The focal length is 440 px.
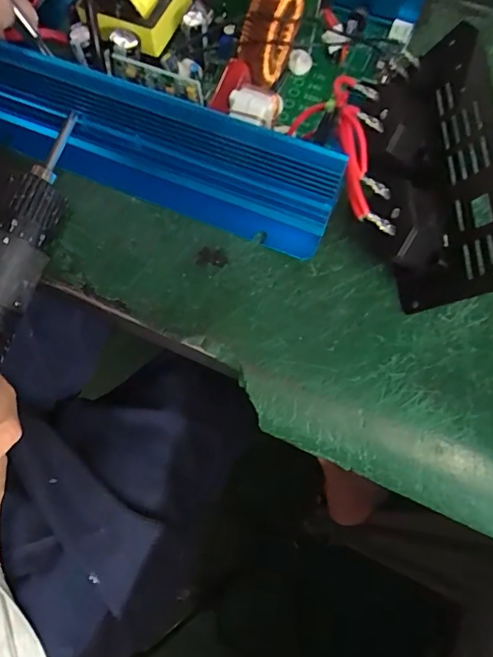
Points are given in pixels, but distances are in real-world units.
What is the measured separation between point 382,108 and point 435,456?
16.3 centimetres

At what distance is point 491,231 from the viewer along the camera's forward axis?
0.19 m

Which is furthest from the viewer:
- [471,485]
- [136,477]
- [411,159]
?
[136,477]

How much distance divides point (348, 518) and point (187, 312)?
0.35 m

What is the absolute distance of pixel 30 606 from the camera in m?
0.26

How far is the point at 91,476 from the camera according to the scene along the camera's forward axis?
0.31 m

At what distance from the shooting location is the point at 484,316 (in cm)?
21.5

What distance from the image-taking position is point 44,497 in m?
0.29

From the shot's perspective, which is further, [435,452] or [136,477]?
[136,477]

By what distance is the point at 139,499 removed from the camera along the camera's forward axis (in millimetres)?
317

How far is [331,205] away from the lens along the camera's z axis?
0.21 m

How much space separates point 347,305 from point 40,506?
0.808 ft

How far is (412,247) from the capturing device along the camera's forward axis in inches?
7.62

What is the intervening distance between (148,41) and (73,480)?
273 mm

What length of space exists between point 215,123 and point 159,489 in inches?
10.39

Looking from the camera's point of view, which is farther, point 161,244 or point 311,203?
point 161,244

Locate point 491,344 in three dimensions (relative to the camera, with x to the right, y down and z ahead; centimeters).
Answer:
(11.3, 0.8, 20.9)

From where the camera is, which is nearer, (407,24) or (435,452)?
(435,452)

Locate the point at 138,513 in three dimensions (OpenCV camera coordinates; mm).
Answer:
(-79, 135, 307)

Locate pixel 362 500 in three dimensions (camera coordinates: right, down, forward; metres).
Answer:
(0.120, 0.180, 0.452)

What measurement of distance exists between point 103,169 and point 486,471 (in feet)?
0.82

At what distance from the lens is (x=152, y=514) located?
1.032 ft

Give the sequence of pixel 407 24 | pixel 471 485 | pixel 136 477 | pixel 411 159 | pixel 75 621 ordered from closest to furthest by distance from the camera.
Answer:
pixel 471 485
pixel 411 159
pixel 407 24
pixel 75 621
pixel 136 477
